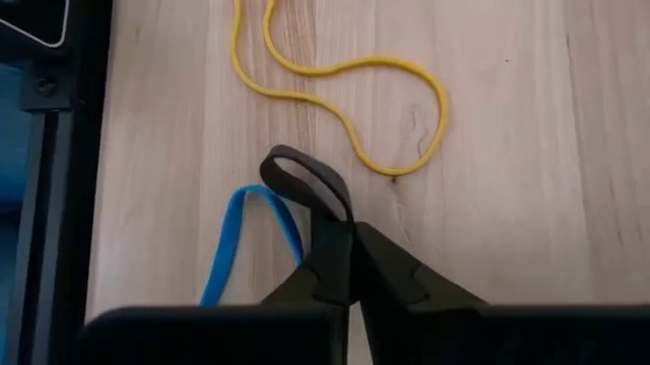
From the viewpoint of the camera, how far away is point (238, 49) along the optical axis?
0.455 ft

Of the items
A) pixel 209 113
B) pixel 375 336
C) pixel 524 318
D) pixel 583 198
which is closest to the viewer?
pixel 524 318

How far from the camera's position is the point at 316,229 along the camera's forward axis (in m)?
0.121

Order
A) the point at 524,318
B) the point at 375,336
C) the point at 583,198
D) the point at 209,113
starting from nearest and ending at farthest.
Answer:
the point at 524,318, the point at 375,336, the point at 583,198, the point at 209,113

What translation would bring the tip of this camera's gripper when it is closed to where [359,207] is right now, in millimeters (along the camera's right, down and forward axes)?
(3, -9, 15)

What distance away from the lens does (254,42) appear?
138mm

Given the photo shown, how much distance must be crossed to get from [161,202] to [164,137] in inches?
1.07

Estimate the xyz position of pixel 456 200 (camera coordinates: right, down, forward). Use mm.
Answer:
(48, 7, 120)

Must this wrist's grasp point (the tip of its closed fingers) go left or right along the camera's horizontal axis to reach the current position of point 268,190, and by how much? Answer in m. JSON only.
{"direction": "left", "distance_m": 0.031}

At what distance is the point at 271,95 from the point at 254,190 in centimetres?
3.9

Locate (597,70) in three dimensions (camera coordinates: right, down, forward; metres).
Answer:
(0.100, -0.040, 0.119)

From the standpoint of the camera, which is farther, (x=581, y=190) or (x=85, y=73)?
(x=85, y=73)

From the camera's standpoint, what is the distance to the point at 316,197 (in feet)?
0.387

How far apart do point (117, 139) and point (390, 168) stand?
11.6 centimetres

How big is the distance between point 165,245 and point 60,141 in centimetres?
6.5

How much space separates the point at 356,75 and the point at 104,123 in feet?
0.363

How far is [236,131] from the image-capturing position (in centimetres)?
13.4

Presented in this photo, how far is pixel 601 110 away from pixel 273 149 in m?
0.120

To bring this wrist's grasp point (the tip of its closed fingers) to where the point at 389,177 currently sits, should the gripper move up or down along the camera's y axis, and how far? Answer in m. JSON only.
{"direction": "up", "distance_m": 0.020}

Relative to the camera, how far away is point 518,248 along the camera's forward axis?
115 mm

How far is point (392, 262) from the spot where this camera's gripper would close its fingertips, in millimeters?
34

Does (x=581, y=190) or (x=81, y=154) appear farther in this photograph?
(x=81, y=154)

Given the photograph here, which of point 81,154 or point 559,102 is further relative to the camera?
point 81,154

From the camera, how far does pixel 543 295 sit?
0.369ft

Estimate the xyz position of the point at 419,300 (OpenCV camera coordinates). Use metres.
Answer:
(0.017, 0.022, 0.059)

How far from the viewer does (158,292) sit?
0.426 ft

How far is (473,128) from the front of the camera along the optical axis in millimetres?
122
